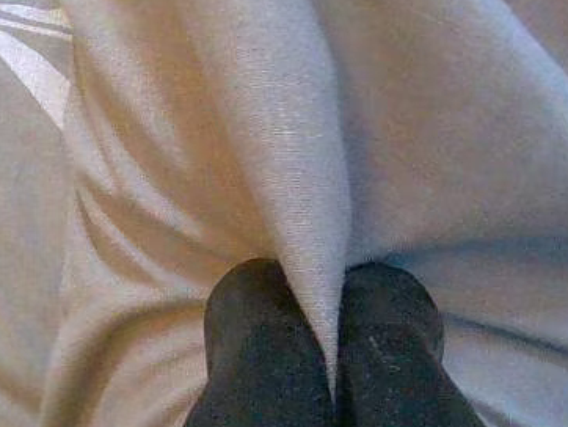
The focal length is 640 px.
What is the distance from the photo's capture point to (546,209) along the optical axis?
0.090 meters

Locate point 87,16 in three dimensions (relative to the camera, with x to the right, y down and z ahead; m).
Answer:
(-0.043, -0.042, 0.139)

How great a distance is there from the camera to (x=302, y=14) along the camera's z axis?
0.078 m

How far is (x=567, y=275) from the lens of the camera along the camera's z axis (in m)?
0.099

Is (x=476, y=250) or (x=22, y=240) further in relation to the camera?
(x=22, y=240)

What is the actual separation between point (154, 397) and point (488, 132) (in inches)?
2.88

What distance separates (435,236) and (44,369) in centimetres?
10.1

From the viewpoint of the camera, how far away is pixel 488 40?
0.079m

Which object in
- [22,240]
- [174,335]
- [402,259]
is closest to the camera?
[402,259]

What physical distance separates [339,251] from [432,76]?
0.084ft

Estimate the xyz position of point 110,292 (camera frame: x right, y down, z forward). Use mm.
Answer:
(-37, 17, 133)

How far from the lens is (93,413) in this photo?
0.140m

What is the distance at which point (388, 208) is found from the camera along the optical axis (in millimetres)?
89

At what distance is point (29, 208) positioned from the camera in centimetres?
15.0

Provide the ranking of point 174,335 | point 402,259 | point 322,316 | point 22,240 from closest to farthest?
point 322,316
point 402,259
point 174,335
point 22,240

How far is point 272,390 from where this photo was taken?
6.3 centimetres

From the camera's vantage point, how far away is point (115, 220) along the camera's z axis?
13.1 centimetres

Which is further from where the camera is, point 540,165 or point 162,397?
point 162,397

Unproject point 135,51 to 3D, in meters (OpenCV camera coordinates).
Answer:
(-0.028, -0.030, 0.119)

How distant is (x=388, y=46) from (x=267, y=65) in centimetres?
1.7

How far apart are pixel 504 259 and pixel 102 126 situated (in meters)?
0.084

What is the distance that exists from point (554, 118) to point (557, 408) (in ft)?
0.154
